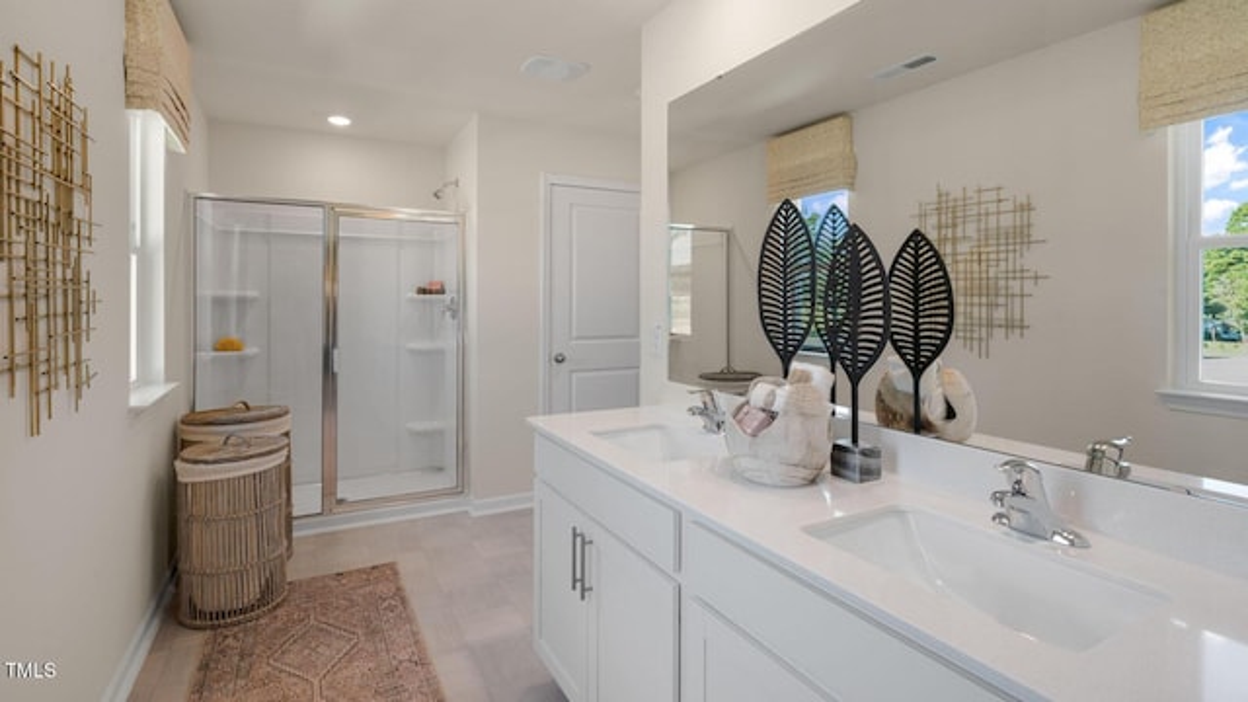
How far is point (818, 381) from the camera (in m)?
1.648
